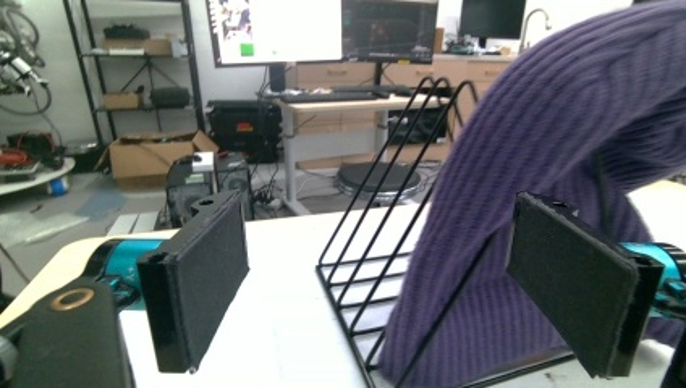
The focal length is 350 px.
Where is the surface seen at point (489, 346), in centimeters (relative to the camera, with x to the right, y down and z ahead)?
(9.0, 9.5, 21.6)

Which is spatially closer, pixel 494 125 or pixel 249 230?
pixel 494 125

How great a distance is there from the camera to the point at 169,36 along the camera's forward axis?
8.654ft

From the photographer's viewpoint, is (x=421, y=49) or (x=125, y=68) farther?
(x=125, y=68)

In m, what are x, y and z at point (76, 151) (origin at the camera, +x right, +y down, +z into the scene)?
(-1.964, -0.314, 2.563)

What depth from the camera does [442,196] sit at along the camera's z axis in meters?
0.175

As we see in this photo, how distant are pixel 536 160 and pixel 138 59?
3314 millimetres

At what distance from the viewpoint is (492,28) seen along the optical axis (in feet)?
10.276

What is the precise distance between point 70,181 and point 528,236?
3077 millimetres

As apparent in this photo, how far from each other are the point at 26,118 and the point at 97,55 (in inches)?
28.54

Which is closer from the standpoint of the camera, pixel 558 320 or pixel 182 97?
pixel 558 320

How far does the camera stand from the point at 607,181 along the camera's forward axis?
0.655 feet

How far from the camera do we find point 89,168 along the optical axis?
8.710 ft

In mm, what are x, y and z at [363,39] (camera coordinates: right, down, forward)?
(104, -815, 1851)

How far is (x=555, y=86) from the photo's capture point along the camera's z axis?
0.143m

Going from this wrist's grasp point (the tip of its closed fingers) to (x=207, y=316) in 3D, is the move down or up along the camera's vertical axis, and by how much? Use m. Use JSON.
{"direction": "down", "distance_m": 0.020}

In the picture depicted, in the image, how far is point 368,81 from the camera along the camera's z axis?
2.606 meters

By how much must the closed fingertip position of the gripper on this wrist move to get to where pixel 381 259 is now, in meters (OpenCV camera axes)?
(0.029, 0.061, 0.250)

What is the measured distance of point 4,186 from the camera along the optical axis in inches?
77.80

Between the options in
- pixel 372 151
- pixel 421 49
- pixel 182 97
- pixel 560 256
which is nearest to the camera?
pixel 560 256

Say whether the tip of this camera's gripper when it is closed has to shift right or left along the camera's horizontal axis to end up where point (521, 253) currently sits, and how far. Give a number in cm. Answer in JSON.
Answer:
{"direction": "right", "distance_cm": 4.0}

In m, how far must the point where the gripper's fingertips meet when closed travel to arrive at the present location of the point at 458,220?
0.070

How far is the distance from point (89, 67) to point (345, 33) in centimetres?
214.6

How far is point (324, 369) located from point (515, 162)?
0.180 metres

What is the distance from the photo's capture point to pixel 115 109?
2.621 meters

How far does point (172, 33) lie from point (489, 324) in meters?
3.203

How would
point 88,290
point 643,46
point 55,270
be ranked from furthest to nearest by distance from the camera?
point 55,270, point 643,46, point 88,290
